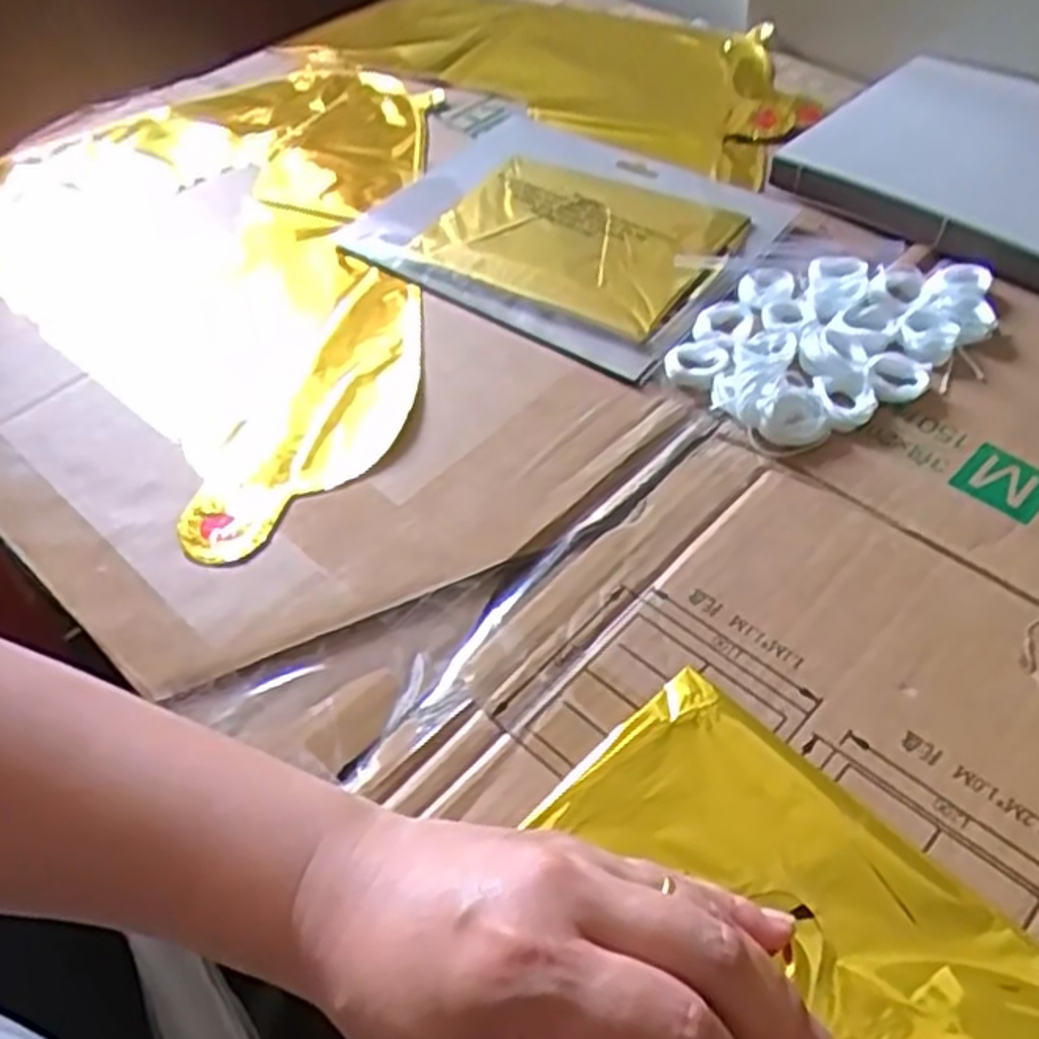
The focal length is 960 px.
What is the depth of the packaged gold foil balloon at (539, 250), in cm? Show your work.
Opposite edges: (338, 239), (795, 212)
Physical size ≈ 25.0 cm
Size in pixels = √((795 - 338)² + (239 - 212)²) = 458 px
Depth = focal length × physical size / size in pixels = 960 × 25.0 / 458 = 52.4 cm
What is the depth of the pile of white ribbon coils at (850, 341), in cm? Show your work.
Opposite edges: (667, 378), (996, 314)
Physical size ≈ 15.7 cm
Size in pixels = √((996 - 667)² + (378 - 314)²) = 335 px
Depth = focal length × physical size / size in pixels = 960 × 15.7 / 335 = 45.0 cm
